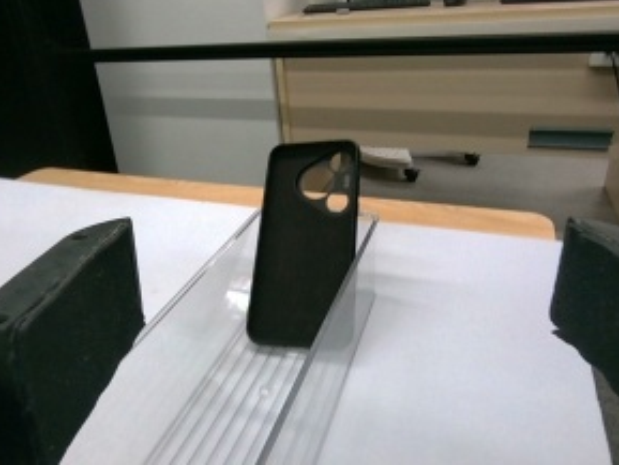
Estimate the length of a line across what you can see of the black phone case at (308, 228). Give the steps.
Physical size ≈ 16.6 cm
Endpoints: (292, 346), (320, 142)
Size in the image = √((320 - 292)² + (346 - 142)²) = 206 px
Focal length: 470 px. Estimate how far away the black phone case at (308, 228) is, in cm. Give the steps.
Depth = focal length · physical size / size in the image = 470 · 16.6 / 206 = 37.9 cm
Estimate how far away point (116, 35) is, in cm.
170.0
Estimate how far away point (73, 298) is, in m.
0.072
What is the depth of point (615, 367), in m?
0.080
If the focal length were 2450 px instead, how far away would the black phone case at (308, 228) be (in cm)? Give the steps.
Depth = focal length · physical size / size in the image = 2450 · 16.6 / 206 = 197.4 cm
